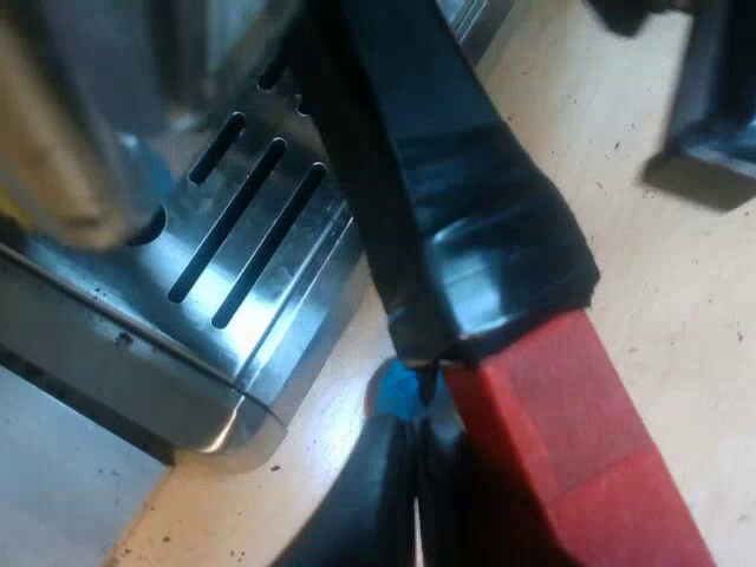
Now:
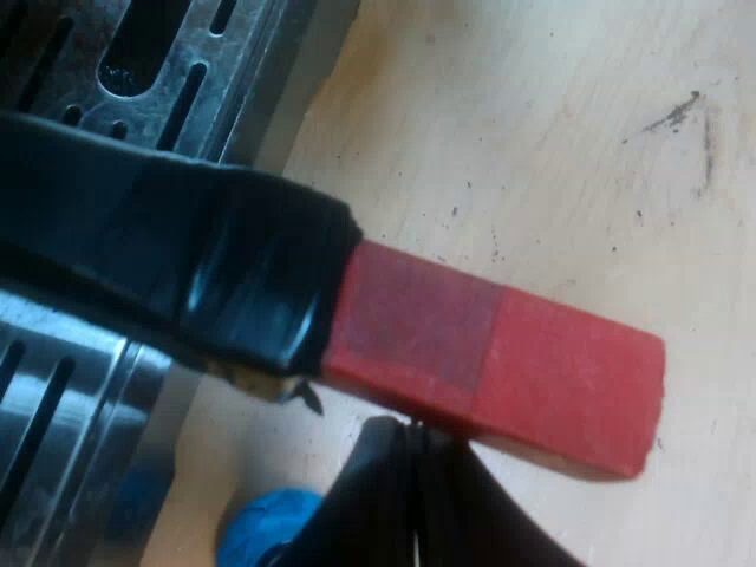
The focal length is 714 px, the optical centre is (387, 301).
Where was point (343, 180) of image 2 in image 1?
[530, 86]
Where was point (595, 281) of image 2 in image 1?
[734, 226]
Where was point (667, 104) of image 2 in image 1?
out of view
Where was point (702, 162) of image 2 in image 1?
out of view
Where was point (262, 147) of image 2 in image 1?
[498, 27]
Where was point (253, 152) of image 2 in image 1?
[493, 28]
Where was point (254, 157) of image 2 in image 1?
[492, 33]
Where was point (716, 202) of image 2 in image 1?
out of view
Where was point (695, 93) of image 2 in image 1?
out of view
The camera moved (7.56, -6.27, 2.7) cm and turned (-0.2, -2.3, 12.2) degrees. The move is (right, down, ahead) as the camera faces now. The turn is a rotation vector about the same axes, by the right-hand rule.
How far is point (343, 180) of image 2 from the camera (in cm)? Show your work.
Match in image 1: (530, 86)
Lens distortion: small
Corrected for the turn = (530, 86) rotated by (0.2, 2.3, -12.2) degrees = (510, 53)
Shift in x = 510 - 343 = 167 px
Pixels from centre = 510 - 387 = 123 px
Depth = (focal length × move right - pixels from centre × move ahead) / shift = (714 × 7.56 - 123 × 2.7) / 167 = (5397.84 - 332.1) / 167 = 5065.74 / 167 = 30.3 cm
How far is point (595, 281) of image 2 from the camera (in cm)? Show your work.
Match in image 1: (734, 226)
Lens distortion: small
Corrected for the turn = (734, 226) rotated by (0.2, 2.3, -12.2) degrees = (745, 146)
Shift in x = 745 - 595 = 150 px
Pixels from centre = 745 - 387 = 358 px
Depth = (focal length × move right - pixels from centre × move ahead) / shift = (714 × 7.56 - 358 × 2.7) / 150 = (5397.84 - 966.6) / 150 = 4431.24 / 150 = 29.5 cm
